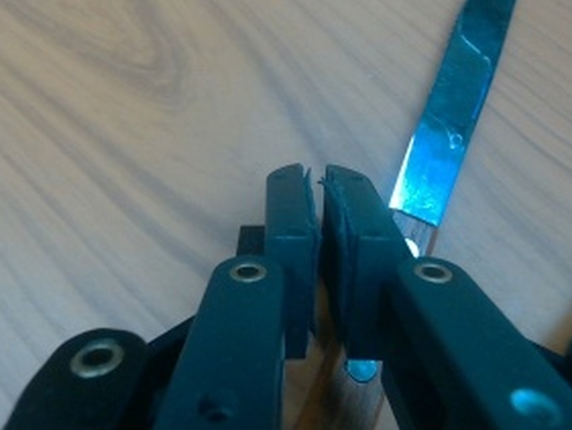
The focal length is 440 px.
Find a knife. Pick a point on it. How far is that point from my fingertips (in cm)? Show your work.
Where the fingertips would meet: at (312, 219), depth ≈ 11.2 cm
Knife: at (436, 151), depth ≈ 11.8 cm
Forward = object depth − fingertip depth = 11.8 − 11.2 = 0.6 cm
Right of the fingertips ≈ 3.4 cm
Down from the fingertips ≈ -1.8 cm
Distance = √(forward² + right² + down²) = √(0.6² + 3.4² + (-1.8)²) = 3.9 cm
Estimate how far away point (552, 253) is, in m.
0.110
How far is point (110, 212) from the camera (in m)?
0.112
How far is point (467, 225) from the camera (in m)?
0.112
